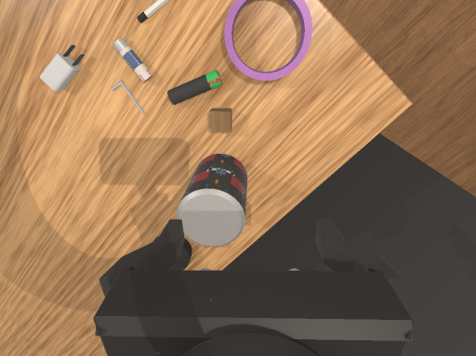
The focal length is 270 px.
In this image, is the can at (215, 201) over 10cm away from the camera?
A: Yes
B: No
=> A
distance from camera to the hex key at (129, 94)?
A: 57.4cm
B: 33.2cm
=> B
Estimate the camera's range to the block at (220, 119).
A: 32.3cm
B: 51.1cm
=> A
